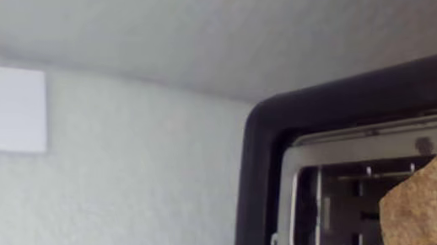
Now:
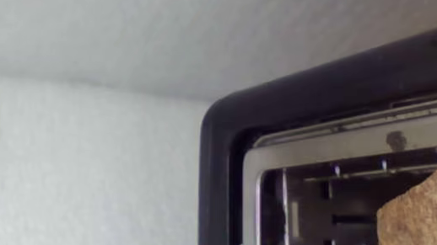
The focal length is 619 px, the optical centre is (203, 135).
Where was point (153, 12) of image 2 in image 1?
[206, 17]
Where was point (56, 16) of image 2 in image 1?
[120, 18]
